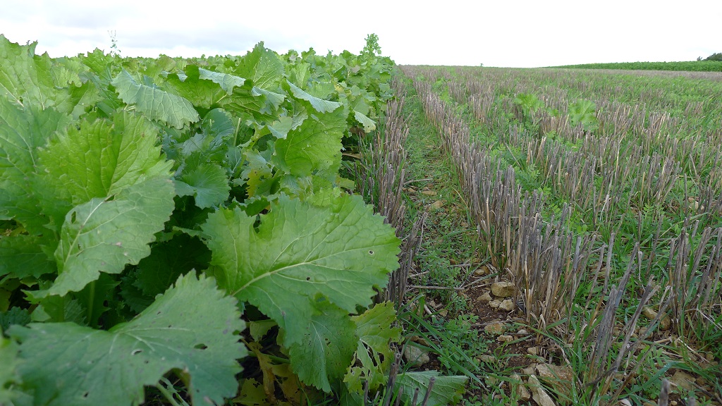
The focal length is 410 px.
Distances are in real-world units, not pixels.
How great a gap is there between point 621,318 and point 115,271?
7.47 feet

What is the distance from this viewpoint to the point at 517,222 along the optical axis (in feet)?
8.66

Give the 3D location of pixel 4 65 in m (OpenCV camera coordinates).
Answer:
(-1.14, -0.44, 1.31)

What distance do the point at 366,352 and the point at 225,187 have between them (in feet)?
2.53

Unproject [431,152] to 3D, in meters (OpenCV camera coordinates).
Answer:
(0.90, -0.64, 5.19)

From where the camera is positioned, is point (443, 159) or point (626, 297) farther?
point (443, 159)

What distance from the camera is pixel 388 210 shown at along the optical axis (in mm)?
2557

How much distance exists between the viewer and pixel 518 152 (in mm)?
4082

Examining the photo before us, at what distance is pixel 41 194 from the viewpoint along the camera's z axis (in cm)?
95

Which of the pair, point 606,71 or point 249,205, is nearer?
point 249,205

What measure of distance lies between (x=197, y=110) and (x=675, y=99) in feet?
30.7

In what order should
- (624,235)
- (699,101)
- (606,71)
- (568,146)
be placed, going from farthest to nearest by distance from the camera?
(606,71), (699,101), (568,146), (624,235)

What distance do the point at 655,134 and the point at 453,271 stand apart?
11.9 ft

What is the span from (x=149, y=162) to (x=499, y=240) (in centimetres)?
213

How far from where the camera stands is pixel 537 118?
5730mm

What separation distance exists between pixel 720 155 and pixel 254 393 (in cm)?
441

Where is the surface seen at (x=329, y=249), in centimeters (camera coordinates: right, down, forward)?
(-9, 13, 112)

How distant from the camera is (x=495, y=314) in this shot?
86.9 inches

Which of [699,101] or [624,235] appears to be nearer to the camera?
[624,235]

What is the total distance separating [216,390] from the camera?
69 cm

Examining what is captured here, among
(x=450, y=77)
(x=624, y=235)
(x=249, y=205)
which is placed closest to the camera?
(x=249, y=205)

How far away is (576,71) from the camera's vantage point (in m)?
20.4

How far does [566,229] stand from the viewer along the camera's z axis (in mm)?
2582
